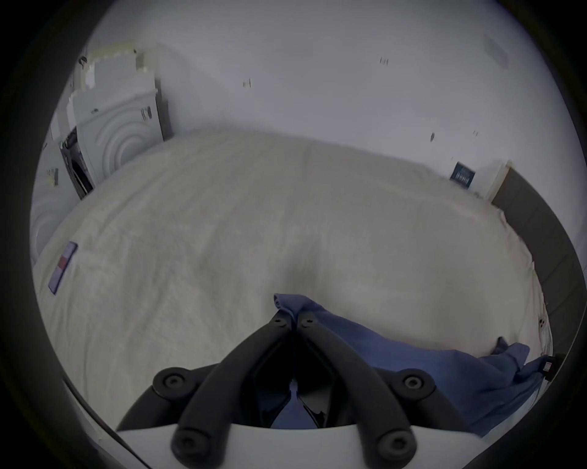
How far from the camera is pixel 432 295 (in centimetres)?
22.4

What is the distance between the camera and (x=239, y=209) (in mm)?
320

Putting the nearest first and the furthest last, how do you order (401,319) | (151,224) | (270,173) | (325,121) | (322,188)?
(401,319) < (151,224) < (322,188) < (270,173) < (325,121)

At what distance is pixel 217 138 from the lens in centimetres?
65.1

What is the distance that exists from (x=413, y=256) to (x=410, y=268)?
34 mm

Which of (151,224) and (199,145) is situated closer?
(151,224)

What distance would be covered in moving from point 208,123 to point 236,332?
111.2 centimetres

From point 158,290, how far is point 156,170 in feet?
1.51

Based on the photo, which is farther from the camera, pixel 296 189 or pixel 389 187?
pixel 389 187

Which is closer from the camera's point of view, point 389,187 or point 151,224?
point 151,224

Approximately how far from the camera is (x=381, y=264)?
26.2 cm

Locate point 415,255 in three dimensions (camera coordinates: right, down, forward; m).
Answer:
(0.232, 0.040, 0.280)

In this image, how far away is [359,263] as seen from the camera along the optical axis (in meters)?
0.26

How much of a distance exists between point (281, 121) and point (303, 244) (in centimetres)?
76.9

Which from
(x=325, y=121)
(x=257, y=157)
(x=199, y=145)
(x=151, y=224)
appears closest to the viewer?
(x=151, y=224)

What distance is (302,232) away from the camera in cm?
29.3

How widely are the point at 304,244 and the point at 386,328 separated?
17.7 centimetres

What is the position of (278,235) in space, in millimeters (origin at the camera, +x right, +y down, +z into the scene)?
(-26, 1, 284)

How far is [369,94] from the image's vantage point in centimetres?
56.4

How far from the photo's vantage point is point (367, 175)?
490 millimetres

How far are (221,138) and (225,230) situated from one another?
0.61 metres

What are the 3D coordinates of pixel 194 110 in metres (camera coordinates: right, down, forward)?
(-0.608, -0.761, 0.765)

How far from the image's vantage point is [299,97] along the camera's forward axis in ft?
2.15
